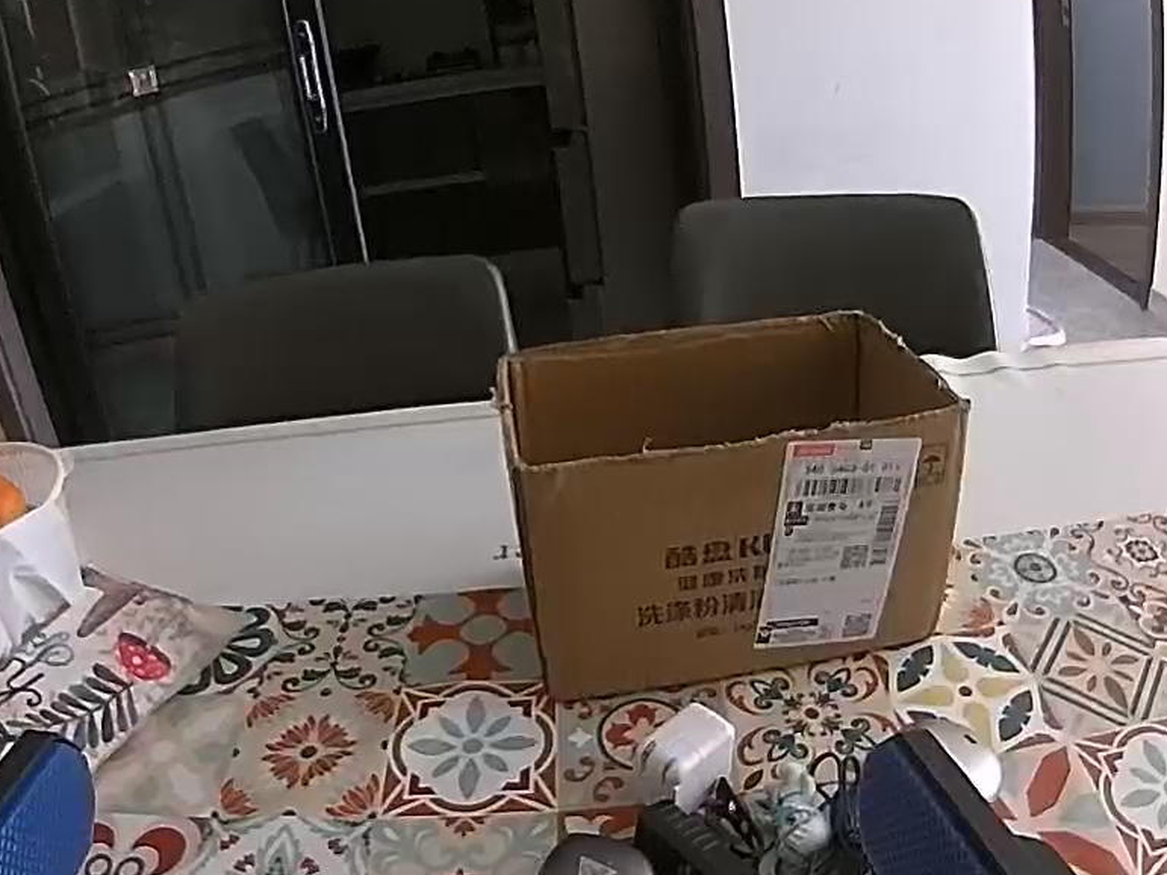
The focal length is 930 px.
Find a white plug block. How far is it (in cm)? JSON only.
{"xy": [683, 754], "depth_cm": 40.7}
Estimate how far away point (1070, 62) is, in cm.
299.6
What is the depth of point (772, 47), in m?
1.43
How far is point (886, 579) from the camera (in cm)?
47.0
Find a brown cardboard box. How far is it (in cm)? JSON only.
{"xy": [683, 563], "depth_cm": 46.4}
